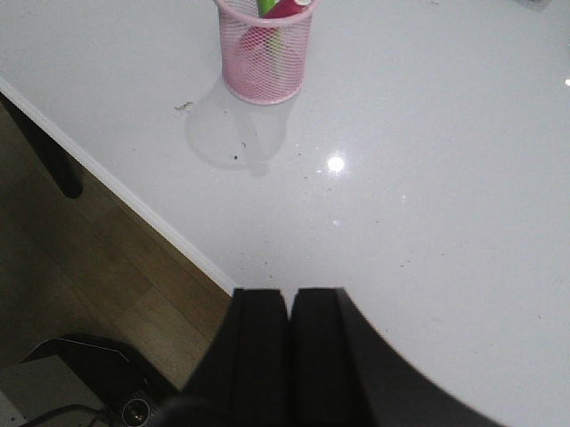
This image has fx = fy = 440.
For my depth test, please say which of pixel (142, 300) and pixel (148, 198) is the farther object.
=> Pixel (142, 300), by depth.
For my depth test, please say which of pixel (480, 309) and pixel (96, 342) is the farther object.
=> Pixel (96, 342), by depth.
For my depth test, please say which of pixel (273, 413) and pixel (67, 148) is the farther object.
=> Pixel (67, 148), by depth.
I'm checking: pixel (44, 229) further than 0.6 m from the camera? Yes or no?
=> yes
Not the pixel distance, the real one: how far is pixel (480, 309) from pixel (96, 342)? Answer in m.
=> 0.947 m or so.
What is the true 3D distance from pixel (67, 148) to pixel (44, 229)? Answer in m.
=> The distance is about 0.932 m.
